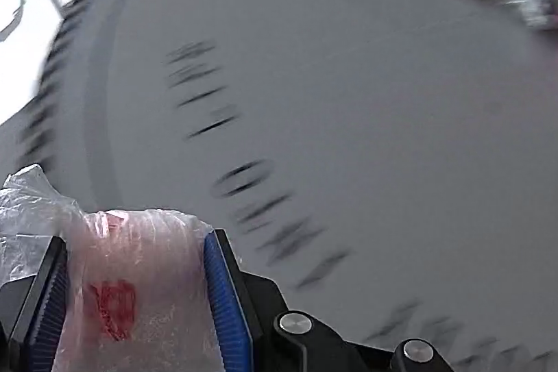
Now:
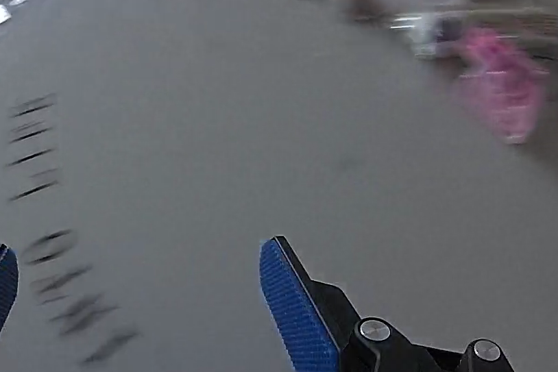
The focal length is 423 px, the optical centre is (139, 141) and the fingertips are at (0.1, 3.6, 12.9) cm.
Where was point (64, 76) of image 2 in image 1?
[215, 25]
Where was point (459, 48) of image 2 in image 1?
out of view
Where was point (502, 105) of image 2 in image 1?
out of view
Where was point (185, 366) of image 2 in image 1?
[398, 278]
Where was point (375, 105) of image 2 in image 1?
[503, 62]
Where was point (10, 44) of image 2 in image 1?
out of view
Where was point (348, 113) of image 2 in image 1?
[484, 68]
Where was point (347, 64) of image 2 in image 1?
[475, 29]
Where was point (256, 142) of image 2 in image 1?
[415, 88]
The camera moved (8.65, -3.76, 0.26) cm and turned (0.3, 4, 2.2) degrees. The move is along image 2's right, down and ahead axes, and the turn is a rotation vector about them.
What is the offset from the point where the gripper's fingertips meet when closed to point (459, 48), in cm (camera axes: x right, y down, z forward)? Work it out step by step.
In image 1: out of view, so can't triangulate
Estimated depth ~ 18.1 cm
Right of the camera ~ 17.8 cm
Down from the camera ~ -5.2 cm
From the fingertips = (right, down, depth) - fingertips = (17.8, -5.2, 18.1) - (0.1, 3.6, 12.9) = (17.7, -8.8, 5.2) cm
Between the fingers? no
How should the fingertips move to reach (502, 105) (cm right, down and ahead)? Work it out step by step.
In image 1: out of view, so can't triangulate
Estimated depth ~ 17.2 cm
Right of the camera ~ 20.5 cm
Down from the camera ~ -2.0 cm
From the fingertips = (right, down, depth) - fingertips = (20.5, -2.0, 17.2) - (0.1, 3.6, 12.9) = (20.4, -5.6, 4.3) cm
Between the fingers? no
